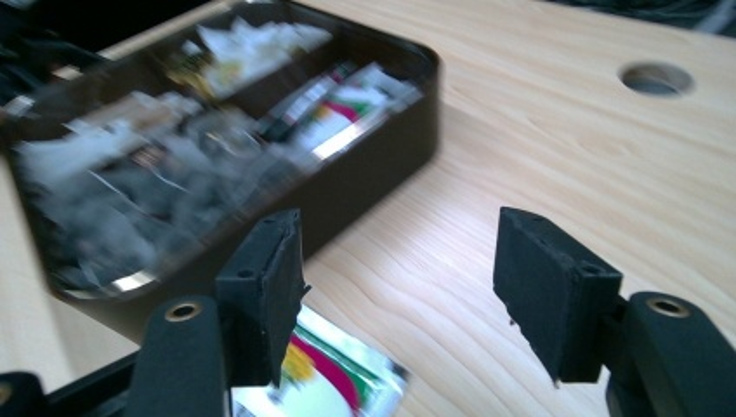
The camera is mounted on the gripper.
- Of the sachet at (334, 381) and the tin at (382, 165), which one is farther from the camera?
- The tin.
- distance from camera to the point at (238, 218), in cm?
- 17.9 centimetres.
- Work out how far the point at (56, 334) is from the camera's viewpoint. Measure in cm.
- 22.6 centimetres.
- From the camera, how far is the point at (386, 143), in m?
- 0.223 metres.
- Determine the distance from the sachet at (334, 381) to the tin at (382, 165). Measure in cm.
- 12.3 centimetres.
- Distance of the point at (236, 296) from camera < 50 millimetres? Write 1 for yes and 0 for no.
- 0
